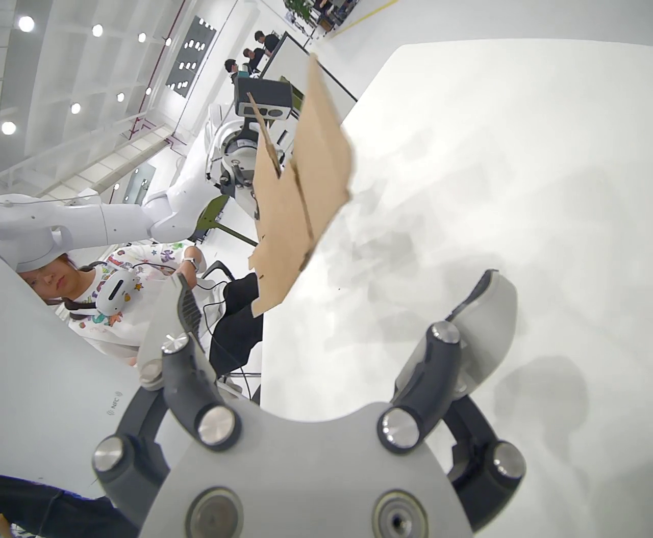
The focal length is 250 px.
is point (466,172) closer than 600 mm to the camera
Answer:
Yes.
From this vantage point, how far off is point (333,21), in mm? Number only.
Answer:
4066
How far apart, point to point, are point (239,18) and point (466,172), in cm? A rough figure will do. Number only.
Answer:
757
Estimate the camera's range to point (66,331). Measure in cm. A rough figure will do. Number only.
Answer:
37
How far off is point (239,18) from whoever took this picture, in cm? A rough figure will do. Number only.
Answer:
519
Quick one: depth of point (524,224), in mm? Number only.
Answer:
181
